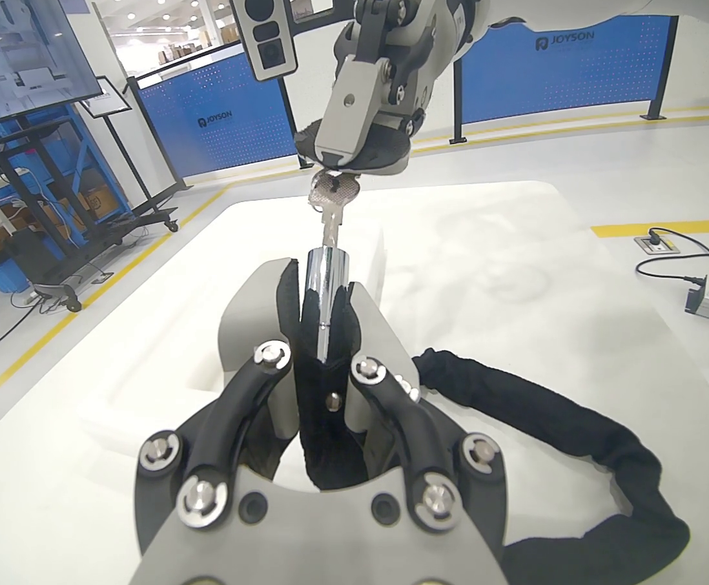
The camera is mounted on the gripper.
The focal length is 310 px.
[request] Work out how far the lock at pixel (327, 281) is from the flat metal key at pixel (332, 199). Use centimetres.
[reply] ~5.2 centimetres
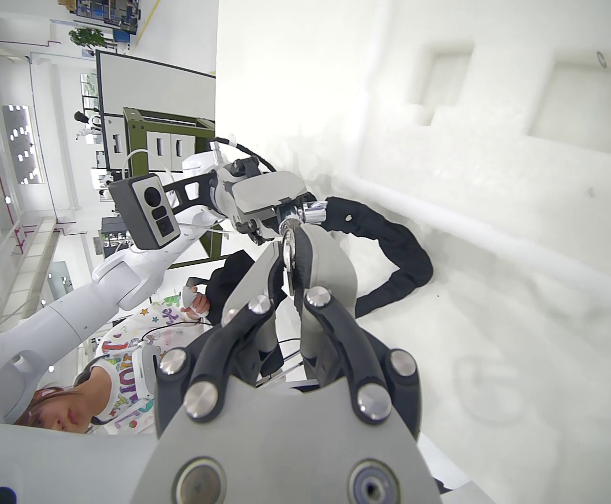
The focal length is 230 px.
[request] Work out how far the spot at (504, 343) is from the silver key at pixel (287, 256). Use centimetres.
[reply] ~21.1 centimetres
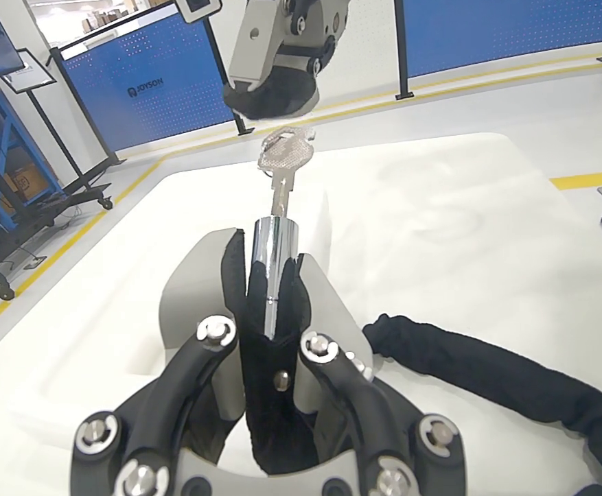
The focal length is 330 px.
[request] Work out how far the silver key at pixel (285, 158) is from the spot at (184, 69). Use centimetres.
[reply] ~337.1 centimetres
